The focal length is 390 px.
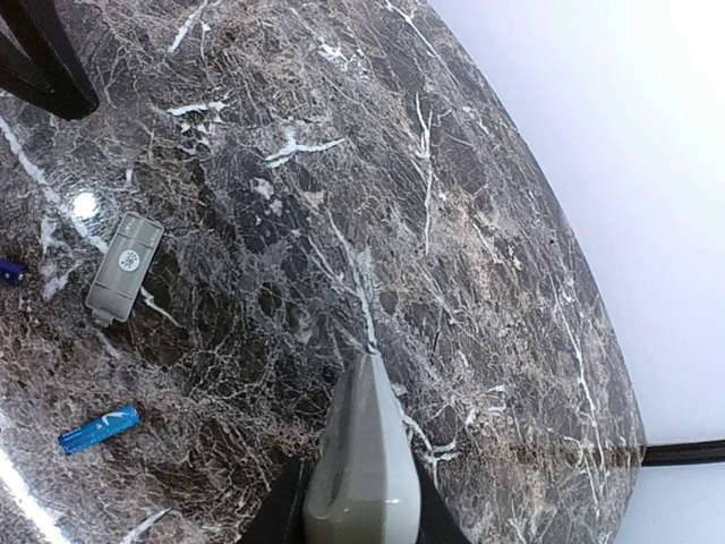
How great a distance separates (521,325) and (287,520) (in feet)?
1.058

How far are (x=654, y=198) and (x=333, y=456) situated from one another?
0.521m

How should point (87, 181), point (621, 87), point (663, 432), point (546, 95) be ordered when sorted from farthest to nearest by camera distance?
point (663, 432) > point (546, 95) > point (621, 87) > point (87, 181)

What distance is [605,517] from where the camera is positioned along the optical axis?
36.7 cm

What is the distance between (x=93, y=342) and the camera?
15.9 centimetres

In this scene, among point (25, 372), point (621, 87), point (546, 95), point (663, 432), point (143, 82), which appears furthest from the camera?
point (663, 432)

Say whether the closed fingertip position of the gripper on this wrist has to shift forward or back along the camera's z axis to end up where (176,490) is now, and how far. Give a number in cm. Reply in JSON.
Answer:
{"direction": "forward", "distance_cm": 6.7}

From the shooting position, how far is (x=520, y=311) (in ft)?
1.131

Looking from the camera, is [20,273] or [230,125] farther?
[230,125]

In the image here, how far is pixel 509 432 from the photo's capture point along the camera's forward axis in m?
0.296

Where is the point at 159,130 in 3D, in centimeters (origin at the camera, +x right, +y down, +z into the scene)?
(-11.6, -8.6, 20.4)

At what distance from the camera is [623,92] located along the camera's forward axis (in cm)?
36.0

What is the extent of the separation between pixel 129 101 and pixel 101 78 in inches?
1.10

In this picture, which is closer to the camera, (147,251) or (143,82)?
(147,251)

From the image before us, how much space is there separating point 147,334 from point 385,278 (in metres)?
0.157

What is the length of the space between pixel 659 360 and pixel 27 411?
2.370 feet

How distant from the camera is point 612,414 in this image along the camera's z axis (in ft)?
1.380

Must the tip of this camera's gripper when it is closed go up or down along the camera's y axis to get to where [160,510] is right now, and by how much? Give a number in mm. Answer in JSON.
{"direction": "down", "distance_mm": 66}

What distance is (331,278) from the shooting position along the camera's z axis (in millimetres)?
243

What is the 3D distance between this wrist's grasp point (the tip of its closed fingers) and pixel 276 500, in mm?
26

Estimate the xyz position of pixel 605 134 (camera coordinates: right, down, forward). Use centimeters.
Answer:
(32.5, -17.7, 40.2)

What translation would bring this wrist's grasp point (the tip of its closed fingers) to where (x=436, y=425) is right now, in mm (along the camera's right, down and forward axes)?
(60, 56, 163)

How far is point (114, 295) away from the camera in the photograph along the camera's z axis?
6.64 inches

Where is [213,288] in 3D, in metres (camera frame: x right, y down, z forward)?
(-0.075, 0.008, 0.201)

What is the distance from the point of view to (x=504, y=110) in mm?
450

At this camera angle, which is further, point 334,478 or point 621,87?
point 621,87

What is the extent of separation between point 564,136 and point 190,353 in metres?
0.500
